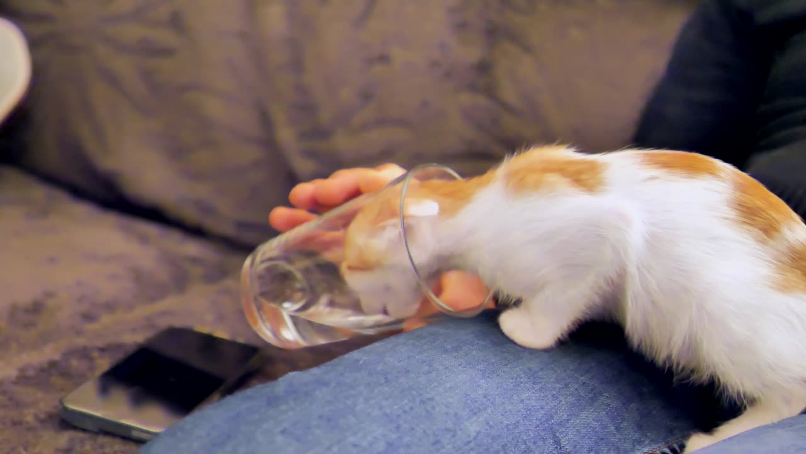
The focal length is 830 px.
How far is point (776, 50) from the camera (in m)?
0.490
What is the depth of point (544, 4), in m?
0.570
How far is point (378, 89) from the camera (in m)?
0.595
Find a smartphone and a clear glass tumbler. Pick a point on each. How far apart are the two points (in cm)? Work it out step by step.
Smartphone: pixel (160, 384), depth ≈ 47.0 cm
Clear glass tumbler: pixel (323, 292), depth ≈ 46.5 cm
Offset in the image plane ≈ 10.6 cm
Depth offset = 47.0 − 46.5 = 0.5 cm
Straight-line distance = √(offset in the image plane² + depth offset²) = √(10.6² + 0.5²) = 10.6 cm
